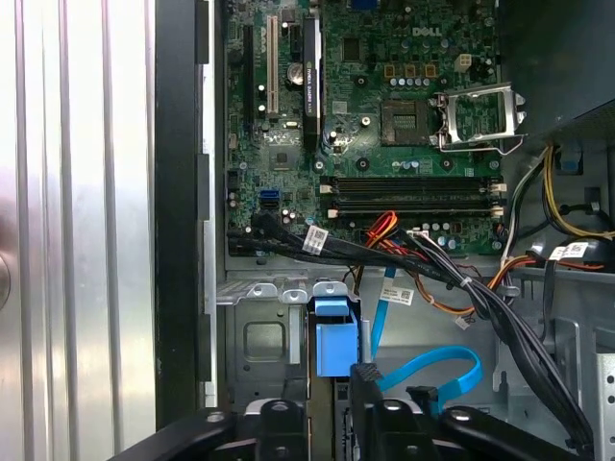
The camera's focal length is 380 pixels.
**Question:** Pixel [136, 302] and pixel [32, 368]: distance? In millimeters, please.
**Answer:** 112

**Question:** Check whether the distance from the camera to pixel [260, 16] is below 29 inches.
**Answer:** Yep.

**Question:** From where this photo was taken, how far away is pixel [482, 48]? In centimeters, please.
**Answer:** 34.1

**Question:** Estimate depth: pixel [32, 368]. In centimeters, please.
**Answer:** 34.3

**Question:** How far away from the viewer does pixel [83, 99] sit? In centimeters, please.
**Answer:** 34.9

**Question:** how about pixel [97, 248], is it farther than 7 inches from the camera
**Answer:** Yep.

